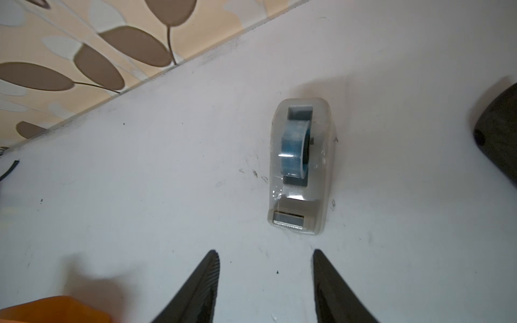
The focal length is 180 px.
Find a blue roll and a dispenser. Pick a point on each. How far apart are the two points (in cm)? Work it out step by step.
Blue roll: at (295, 150), depth ~ 14.7 cm
Dispenser: at (299, 167), depth ~ 15.0 cm
Gap in the image plane ~ 1.4 cm
Depth gap = 15.0 - 14.7 = 0.3 cm
Straight-line distance = sqrt(gap in the image plane**2 + depth gap**2) = sqrt(1.4**2 + 0.3**2) = 1.4 cm
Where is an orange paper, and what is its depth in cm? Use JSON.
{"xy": [56, 310], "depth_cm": 25.0}
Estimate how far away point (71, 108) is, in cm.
42.3
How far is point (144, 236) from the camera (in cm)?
25.5
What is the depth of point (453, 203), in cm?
15.2
